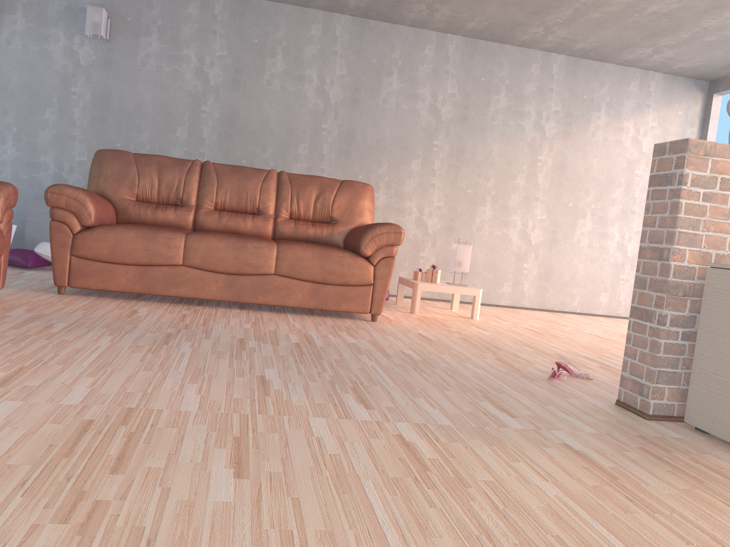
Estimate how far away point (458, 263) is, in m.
5.02
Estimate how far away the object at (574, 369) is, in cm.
307.1
